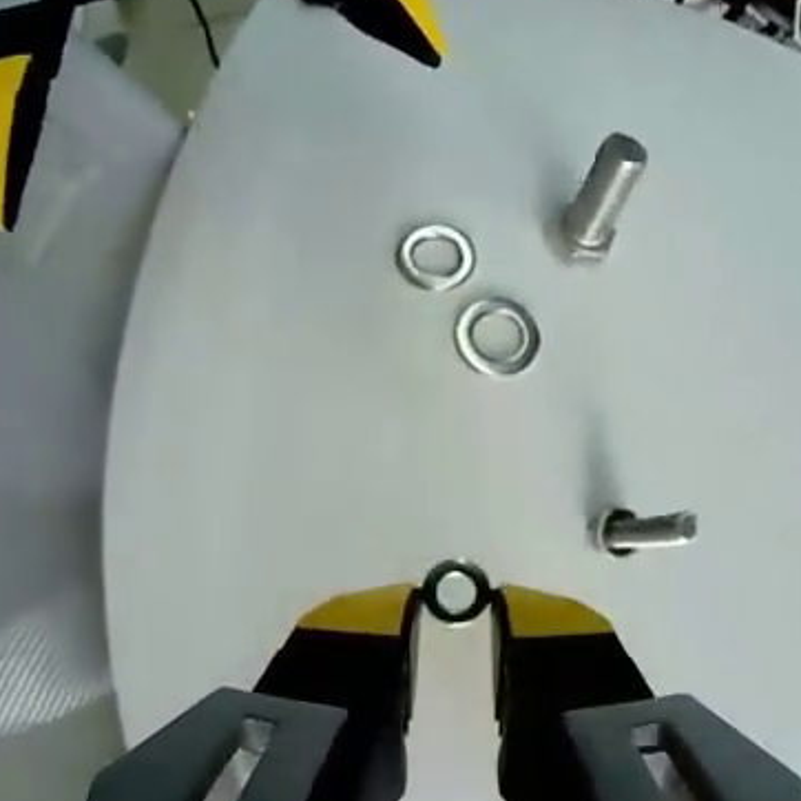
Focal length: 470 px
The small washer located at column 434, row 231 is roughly 1.4 in across.
